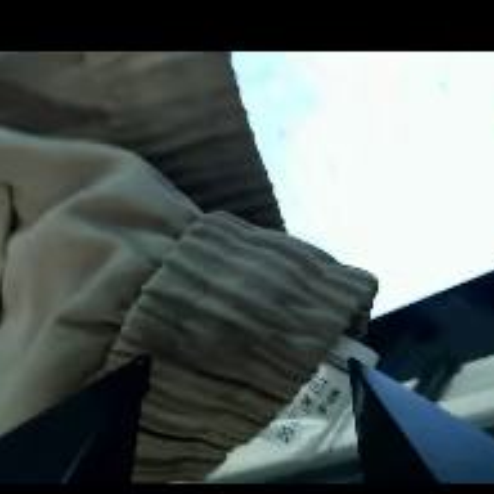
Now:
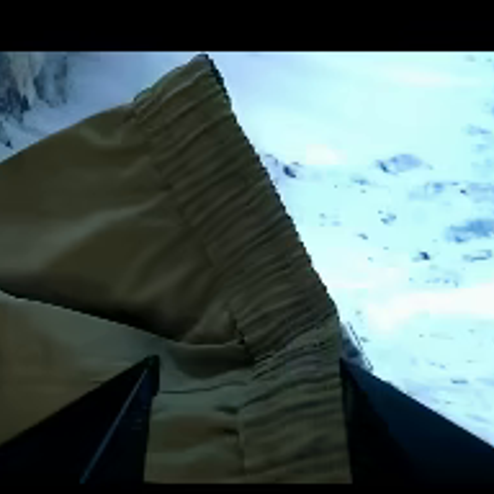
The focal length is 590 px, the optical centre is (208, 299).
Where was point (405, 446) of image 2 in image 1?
on the gripper
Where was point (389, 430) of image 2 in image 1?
on the gripper
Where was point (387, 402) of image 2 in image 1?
on the gripper
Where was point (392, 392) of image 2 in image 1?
on the gripper
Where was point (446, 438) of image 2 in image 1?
on the gripper
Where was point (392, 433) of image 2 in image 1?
on the gripper
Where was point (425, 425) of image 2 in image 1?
on the gripper
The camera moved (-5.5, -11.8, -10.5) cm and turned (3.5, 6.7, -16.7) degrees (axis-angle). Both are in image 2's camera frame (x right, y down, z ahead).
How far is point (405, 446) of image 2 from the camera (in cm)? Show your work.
Match in image 1: it moves with the camera, so can't triangulate
Depth ≈ 12.7 cm
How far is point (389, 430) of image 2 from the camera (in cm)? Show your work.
Match in image 1: it moves with the camera, so can't triangulate
Depth ≈ 13.2 cm
